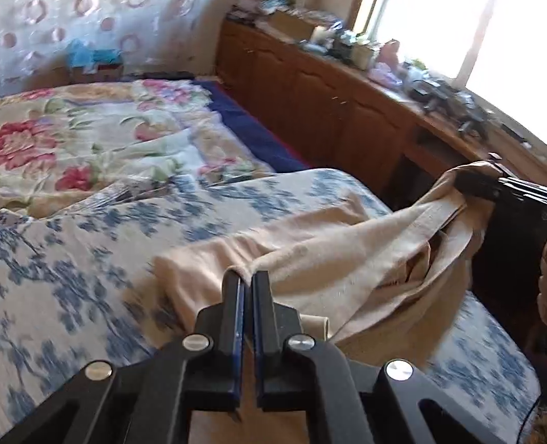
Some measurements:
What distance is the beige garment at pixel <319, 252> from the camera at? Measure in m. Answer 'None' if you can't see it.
about 0.19 meters
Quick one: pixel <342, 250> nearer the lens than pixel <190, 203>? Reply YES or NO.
YES
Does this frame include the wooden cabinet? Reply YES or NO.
YES
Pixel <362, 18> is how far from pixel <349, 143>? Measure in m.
about 0.89 meters
